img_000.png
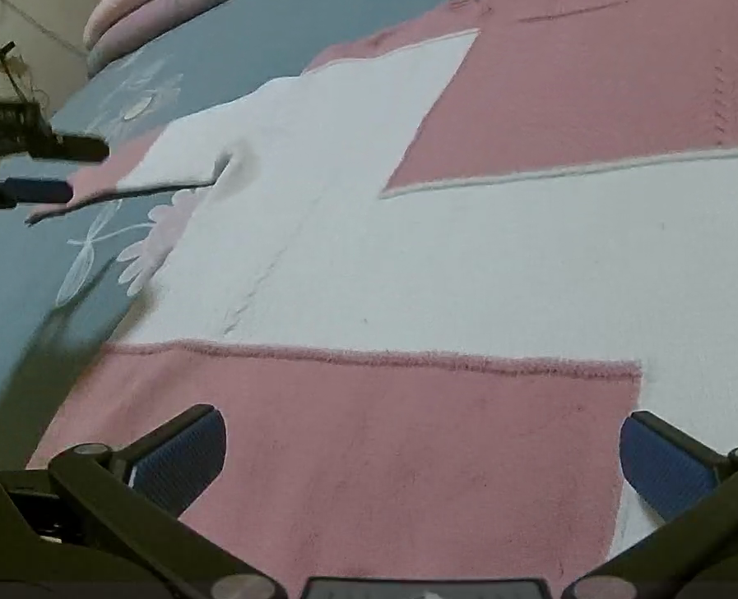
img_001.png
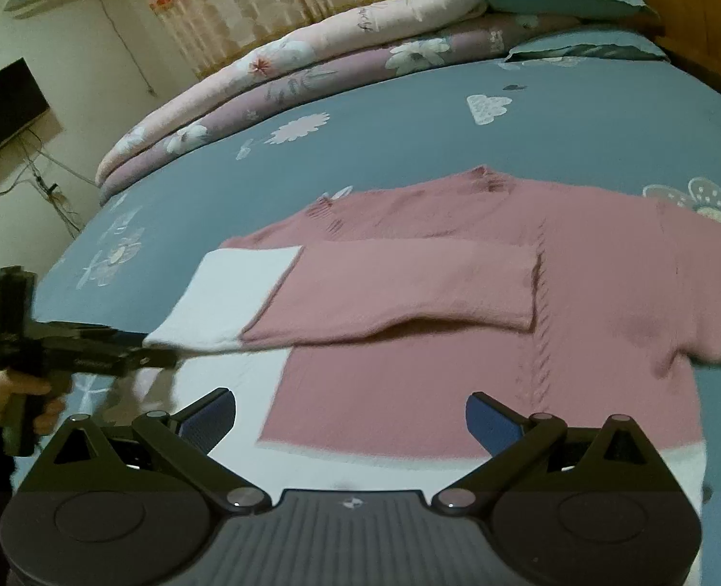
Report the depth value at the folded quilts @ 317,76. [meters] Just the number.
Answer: 0.818
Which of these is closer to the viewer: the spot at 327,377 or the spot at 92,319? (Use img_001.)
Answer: spot at 327,377
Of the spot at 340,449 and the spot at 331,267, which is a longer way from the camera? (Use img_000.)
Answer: spot at 331,267
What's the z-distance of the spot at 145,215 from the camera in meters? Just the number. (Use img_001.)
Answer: 0.732
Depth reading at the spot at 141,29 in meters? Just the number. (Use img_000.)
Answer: 1.383
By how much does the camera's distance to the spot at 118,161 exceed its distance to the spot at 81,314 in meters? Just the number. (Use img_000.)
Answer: 0.208
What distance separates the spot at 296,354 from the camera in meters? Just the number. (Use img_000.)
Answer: 0.253
